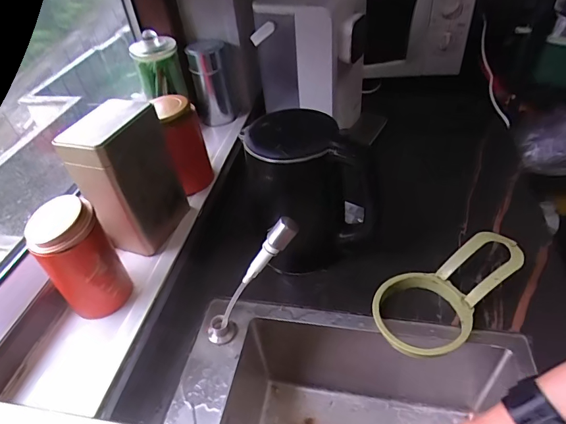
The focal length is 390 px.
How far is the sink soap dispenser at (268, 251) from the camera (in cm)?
51.0
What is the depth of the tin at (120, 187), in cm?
60.1
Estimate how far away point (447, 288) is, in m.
0.52
